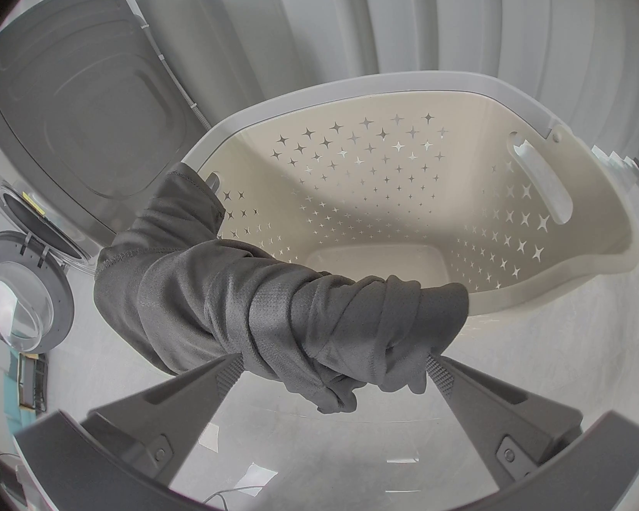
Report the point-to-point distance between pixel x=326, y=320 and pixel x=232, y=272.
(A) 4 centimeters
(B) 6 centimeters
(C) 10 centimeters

B

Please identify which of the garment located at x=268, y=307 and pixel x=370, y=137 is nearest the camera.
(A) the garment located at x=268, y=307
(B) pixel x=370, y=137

A

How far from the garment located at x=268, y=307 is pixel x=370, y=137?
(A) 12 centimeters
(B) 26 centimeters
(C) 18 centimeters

B

